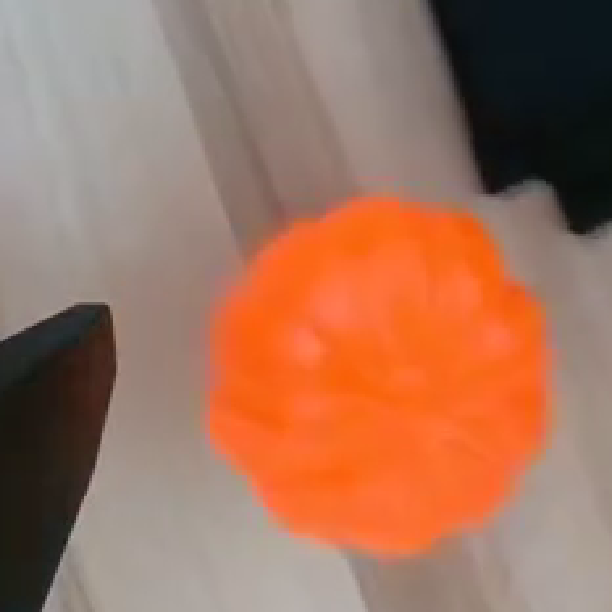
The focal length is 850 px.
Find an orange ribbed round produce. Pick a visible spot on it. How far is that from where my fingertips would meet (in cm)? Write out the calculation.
Where the fingertips would meet: at (421, 349), depth ≈ 11.0 cm
Orange ribbed round produce: at (379, 403), depth ≈ 11.0 cm
Forward = object depth - fingertip depth = 11.0 - 11.0 = 0.0 cm
Right of the fingertips ≈ -0.5 cm
Down from the fingertips ≈ 0.7 cm
Straight-line distance = √(forward² + right² + down²) = √(0.0² + (-0.5)² + 0.7²) = 0.9 cm
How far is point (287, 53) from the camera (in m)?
0.140
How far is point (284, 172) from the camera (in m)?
0.140
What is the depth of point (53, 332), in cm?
9.5
